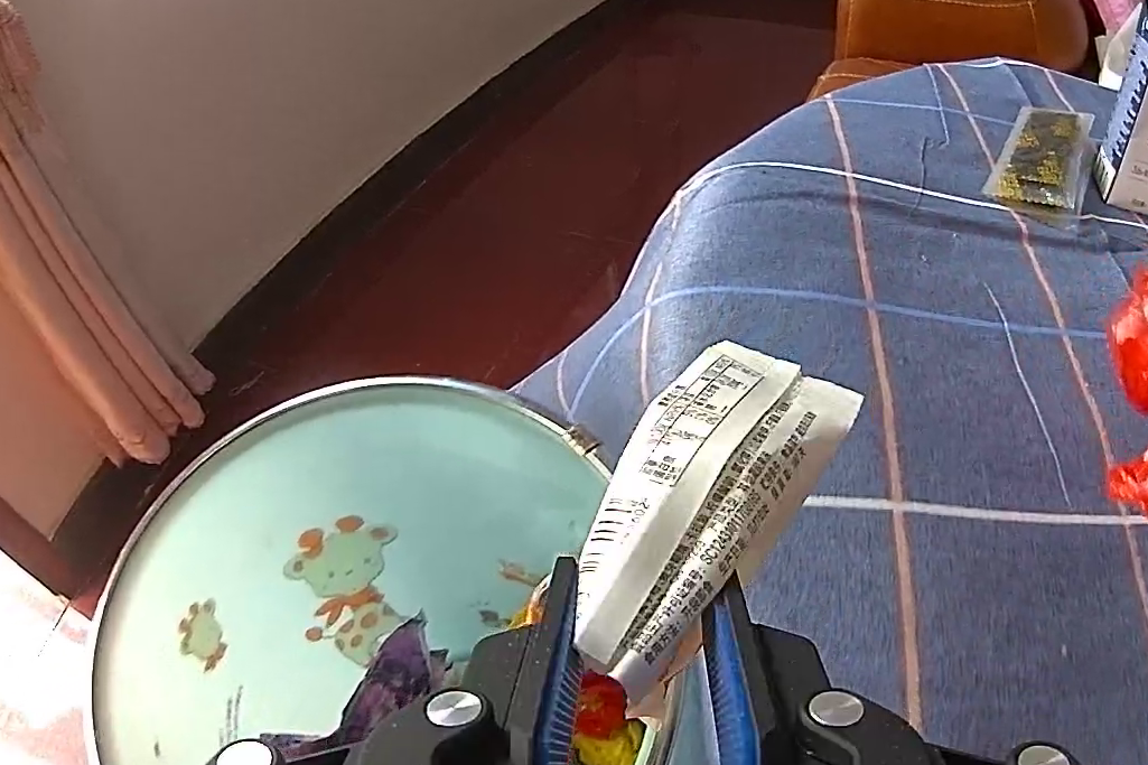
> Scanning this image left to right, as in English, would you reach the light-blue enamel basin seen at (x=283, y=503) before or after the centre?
Before.
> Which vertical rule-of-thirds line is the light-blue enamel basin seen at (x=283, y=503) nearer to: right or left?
Left.
